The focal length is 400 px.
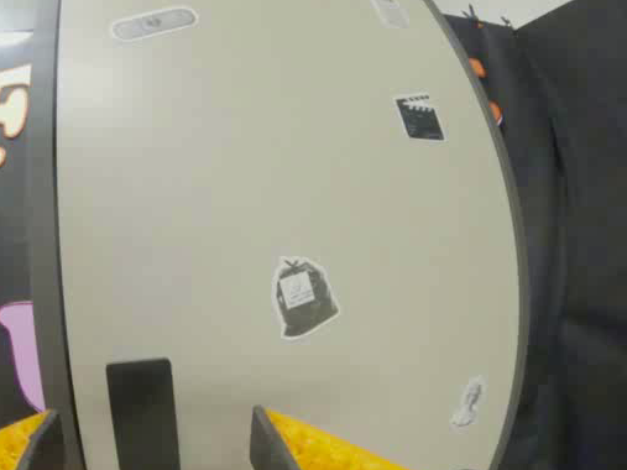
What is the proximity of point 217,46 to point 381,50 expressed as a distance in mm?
138

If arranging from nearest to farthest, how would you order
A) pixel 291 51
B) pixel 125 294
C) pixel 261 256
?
pixel 125 294
pixel 261 256
pixel 291 51

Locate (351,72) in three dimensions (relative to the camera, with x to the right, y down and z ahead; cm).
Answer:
(3.6, -13.0, 27.0)

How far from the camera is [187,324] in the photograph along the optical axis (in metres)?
0.182

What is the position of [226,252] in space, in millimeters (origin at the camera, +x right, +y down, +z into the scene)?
(-42, 10, 197)

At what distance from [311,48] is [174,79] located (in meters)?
0.107

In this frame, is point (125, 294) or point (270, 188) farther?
point (270, 188)

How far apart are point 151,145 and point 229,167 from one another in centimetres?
4.3

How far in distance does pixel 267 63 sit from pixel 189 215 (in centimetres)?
12.9

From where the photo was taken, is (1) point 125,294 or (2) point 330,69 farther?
(2) point 330,69

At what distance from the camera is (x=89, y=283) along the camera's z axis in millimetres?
167

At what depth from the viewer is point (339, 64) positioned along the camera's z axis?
0.267m

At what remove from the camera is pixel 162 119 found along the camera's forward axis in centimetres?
19.6

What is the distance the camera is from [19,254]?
0.607 meters

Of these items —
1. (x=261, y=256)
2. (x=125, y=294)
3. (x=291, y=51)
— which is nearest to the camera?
(x=125, y=294)

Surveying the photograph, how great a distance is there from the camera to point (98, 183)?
0.581 ft

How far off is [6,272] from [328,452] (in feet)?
2.448

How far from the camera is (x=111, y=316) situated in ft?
0.551

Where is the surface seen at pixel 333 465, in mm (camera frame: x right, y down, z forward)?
(12, 76, 103)

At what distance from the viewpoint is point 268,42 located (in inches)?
9.66

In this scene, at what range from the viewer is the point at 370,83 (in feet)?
0.904

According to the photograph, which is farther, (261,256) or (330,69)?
(330,69)

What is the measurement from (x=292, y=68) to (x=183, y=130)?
0.316 ft
